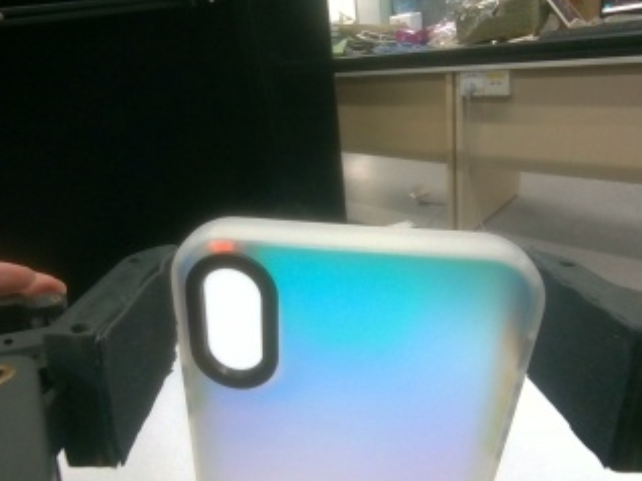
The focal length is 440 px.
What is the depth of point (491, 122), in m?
1.52
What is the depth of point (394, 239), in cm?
7.7
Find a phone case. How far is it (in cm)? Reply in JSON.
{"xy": [370, 397], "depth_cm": 8.6}
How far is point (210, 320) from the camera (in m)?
0.08
